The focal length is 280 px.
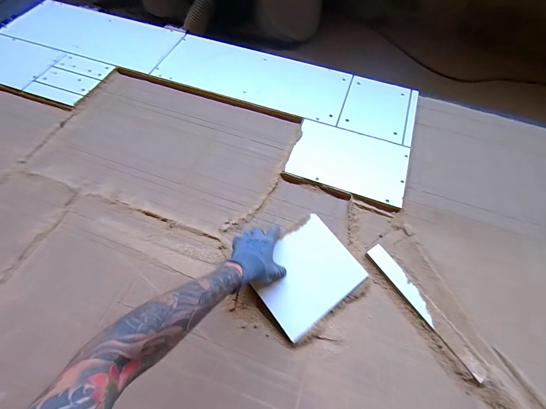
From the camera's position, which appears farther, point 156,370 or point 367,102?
point 367,102

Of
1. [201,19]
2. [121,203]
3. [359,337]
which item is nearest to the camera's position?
[359,337]

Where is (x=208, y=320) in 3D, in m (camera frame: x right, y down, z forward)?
(-0.138, 0.248, 0.589)

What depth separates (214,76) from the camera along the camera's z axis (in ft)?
3.329

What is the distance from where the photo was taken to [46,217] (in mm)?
710

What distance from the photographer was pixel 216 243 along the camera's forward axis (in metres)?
0.693

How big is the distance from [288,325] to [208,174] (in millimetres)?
475

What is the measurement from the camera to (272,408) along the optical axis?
524 millimetres

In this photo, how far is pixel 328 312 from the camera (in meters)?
0.606

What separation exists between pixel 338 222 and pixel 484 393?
448 millimetres

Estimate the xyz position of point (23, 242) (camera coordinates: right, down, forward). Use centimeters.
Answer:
(-60.7, 9.2, 67.1)

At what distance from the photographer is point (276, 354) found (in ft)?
1.863

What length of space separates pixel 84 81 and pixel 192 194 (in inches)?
25.37

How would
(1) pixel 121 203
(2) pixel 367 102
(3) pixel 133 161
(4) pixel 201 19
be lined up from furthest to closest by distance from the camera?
(4) pixel 201 19 → (2) pixel 367 102 → (3) pixel 133 161 → (1) pixel 121 203

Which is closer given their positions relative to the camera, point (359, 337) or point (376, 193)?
point (359, 337)

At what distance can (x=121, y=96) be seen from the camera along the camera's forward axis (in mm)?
973

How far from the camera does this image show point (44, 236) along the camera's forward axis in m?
0.691

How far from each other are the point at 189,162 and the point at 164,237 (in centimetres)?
25.2

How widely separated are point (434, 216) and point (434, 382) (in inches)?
16.18

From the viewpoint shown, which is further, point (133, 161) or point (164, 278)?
point (133, 161)

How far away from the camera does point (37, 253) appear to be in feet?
2.187

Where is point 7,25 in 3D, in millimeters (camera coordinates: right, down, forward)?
(-1138, -767, 1180)

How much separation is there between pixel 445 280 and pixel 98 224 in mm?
879
